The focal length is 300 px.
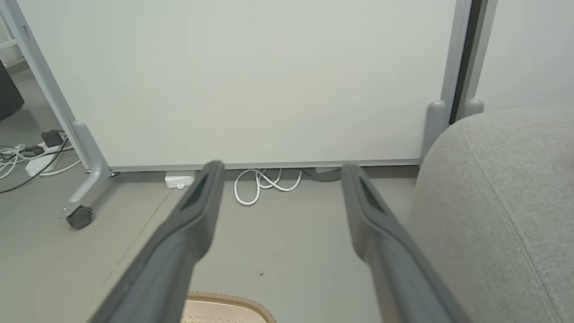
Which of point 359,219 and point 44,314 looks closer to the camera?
point 359,219

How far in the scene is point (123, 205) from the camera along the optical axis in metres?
0.870

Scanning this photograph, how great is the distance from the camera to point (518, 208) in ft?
0.887

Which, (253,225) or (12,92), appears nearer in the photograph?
(253,225)

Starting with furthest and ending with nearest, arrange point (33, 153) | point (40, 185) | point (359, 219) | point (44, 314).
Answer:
point (33, 153)
point (40, 185)
point (44, 314)
point (359, 219)

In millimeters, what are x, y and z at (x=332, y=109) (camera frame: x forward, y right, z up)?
(717, 108, 125)

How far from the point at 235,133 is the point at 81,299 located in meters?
0.509

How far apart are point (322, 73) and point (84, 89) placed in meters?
0.617

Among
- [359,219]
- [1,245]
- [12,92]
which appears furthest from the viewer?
[12,92]

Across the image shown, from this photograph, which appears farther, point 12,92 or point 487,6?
point 12,92

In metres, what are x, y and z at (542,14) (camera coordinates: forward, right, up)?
(0.544, 0.488, 0.281)

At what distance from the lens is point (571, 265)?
0.213m

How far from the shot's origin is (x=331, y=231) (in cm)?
70.9

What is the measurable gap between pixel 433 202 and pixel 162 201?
736mm

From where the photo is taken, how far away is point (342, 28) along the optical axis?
607 mm

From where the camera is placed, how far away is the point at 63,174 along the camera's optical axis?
1.058 meters

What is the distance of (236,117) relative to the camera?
0.760 meters

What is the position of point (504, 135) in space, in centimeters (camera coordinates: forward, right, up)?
(35.4, 26.1, 3.2)

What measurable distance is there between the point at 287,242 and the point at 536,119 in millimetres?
515

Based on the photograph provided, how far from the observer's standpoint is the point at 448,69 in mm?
632

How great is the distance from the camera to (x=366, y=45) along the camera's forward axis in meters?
0.622

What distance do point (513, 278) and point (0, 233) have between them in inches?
46.67

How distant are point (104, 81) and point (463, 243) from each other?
32.71 inches
